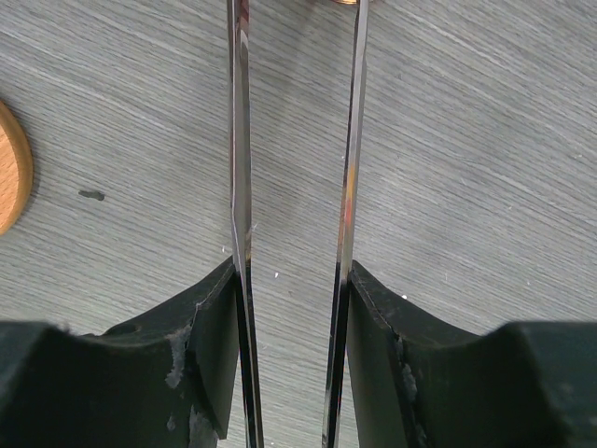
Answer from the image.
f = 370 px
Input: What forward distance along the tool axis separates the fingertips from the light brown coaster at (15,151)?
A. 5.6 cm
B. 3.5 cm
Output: A
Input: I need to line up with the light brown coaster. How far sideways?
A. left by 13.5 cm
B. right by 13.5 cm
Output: A
